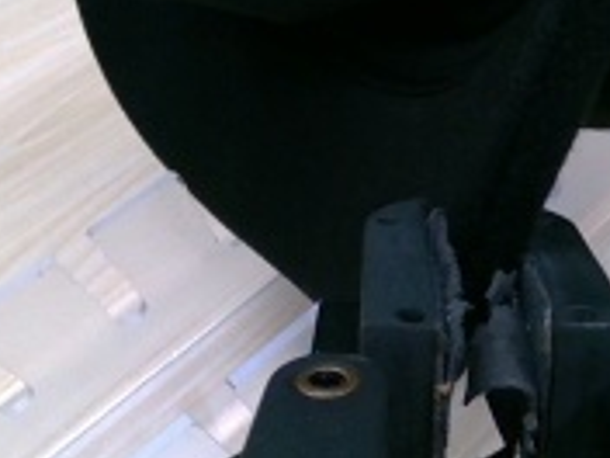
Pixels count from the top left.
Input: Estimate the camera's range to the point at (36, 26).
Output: around 40.5 centimetres
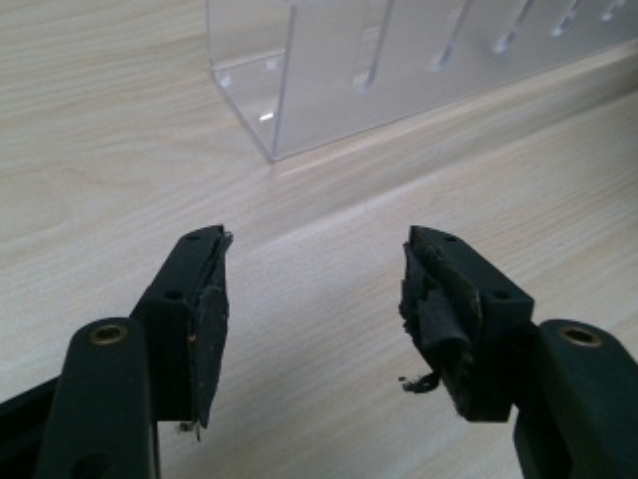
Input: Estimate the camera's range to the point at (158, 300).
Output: around 7.1 centimetres
